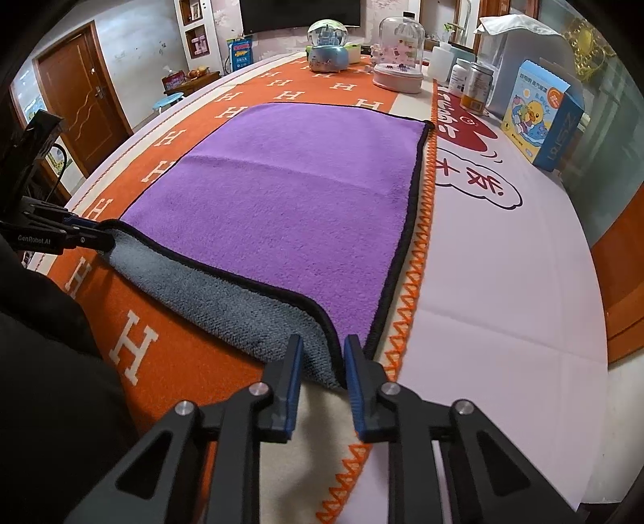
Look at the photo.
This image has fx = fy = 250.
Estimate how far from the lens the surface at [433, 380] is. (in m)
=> Somewhere near 0.132 m.
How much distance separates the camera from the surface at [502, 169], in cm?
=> About 24.8 cm.
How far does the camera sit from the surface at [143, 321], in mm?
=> The depth is 154 mm.
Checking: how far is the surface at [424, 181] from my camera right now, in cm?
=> Looks like 22.1 cm.
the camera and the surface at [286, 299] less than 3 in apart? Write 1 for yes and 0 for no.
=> 0
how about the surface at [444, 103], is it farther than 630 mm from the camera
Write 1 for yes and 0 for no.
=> 0
